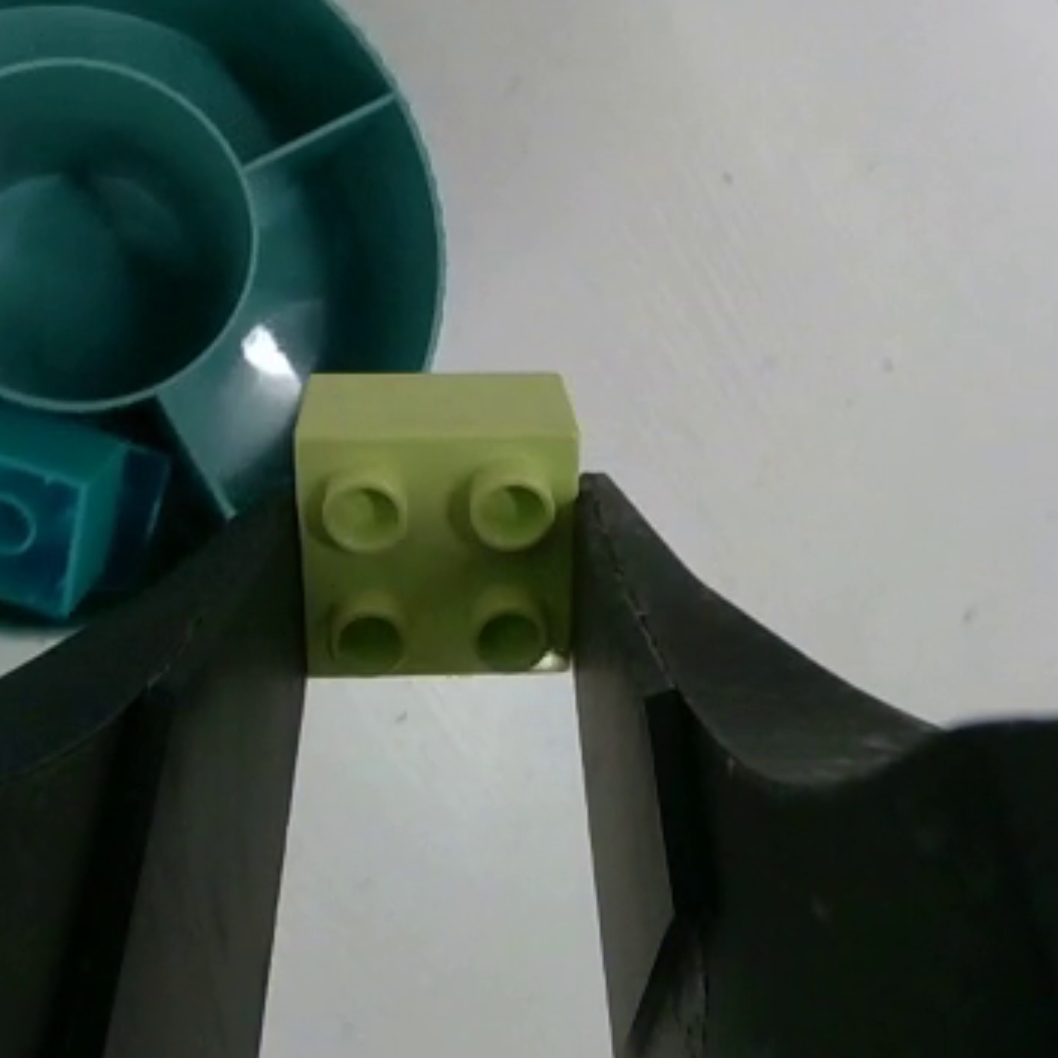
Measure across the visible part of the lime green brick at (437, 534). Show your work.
Actual span ~ 3.5 cm
Endpoints: (437, 375), (437, 673)
Span in pixels = 673 - 375 = 298 px
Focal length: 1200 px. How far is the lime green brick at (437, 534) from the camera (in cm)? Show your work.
Distance from the camera = focal length * actual span / span in pixels = 1200 * 3.5 / 298 = 14.1 cm
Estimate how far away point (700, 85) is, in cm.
38.8
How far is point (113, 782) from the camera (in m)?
0.070
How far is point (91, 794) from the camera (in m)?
0.065
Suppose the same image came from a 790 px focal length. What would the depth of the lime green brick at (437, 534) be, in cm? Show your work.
Distance from the camera = focal length * actual span / span in pixels = 790 * 3.5 / 298 = 9.3 cm
